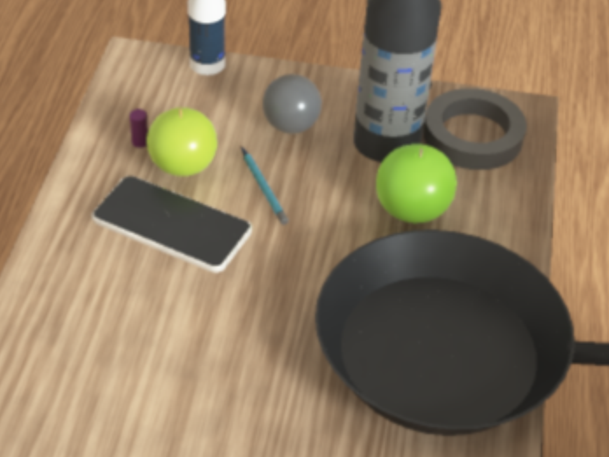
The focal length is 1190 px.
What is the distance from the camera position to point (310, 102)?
131.6 cm

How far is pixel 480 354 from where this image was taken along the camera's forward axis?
1.14 metres

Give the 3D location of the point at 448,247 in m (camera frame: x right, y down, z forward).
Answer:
(0.144, 0.019, 1.200)

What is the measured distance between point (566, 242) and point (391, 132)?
1067 mm

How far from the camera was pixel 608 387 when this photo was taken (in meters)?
2.04

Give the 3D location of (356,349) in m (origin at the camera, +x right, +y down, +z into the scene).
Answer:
(0.049, 0.115, 1.139)

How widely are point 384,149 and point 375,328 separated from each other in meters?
0.24

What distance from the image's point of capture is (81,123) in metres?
1.35

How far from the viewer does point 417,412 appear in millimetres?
1092

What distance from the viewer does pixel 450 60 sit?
265.2cm

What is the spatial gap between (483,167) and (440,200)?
0.12 metres

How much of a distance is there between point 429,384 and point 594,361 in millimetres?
150

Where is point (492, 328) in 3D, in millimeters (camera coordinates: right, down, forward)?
(182, 97, 1165)

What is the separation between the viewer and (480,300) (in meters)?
1.19

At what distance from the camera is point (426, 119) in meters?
1.35

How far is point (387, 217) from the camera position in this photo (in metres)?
1.27
